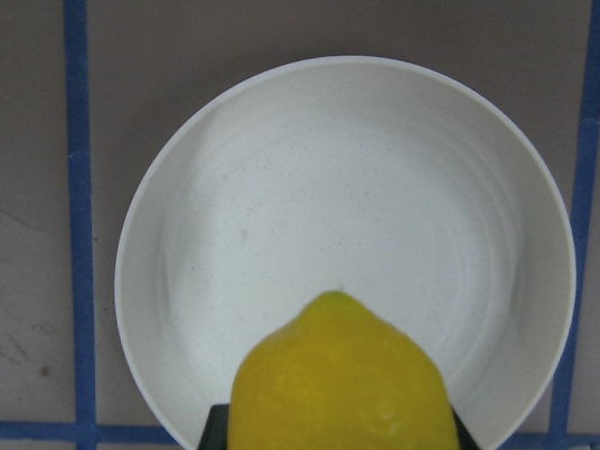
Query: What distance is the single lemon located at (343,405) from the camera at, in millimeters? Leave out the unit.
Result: 110
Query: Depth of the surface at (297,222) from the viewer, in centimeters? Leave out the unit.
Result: 24.1
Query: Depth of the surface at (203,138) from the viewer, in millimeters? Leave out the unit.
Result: 217
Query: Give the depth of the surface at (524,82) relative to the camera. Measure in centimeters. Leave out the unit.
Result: 24.3
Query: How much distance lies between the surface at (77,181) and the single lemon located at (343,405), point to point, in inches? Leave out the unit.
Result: 7.0
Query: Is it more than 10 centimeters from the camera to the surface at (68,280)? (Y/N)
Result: Y
